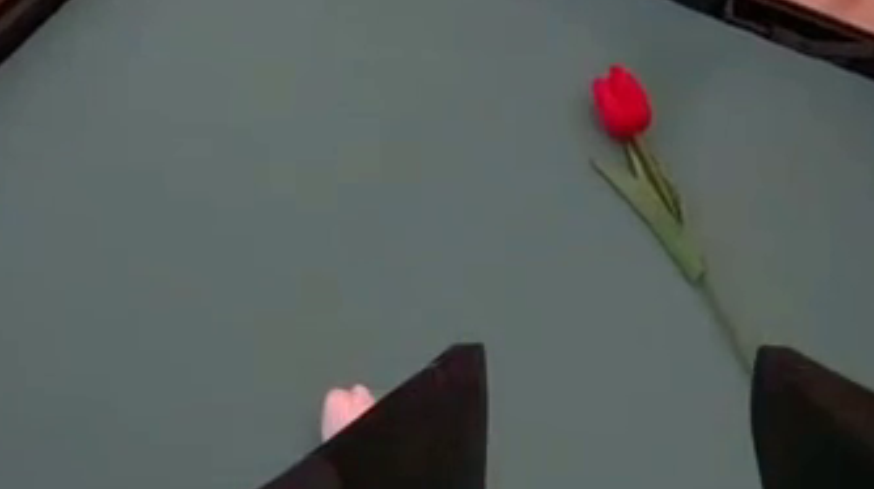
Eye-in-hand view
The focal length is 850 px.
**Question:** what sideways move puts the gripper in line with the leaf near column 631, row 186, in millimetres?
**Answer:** right by 37 millimetres

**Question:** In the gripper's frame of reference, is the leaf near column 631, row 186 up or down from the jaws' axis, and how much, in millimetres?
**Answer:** down by 90 millimetres

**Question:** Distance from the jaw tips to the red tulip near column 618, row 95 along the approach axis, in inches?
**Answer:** approximately 17.4 inches

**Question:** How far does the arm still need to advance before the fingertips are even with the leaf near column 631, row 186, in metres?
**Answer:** approximately 0.407 metres

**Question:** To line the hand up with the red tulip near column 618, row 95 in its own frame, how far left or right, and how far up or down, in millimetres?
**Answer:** right by 30 millimetres, down by 40 millimetres

